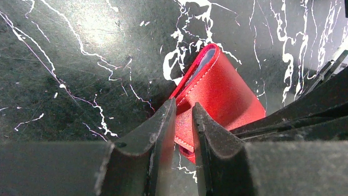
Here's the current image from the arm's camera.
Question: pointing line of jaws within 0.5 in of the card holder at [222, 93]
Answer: no

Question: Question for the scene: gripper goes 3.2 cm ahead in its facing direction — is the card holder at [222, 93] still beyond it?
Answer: no

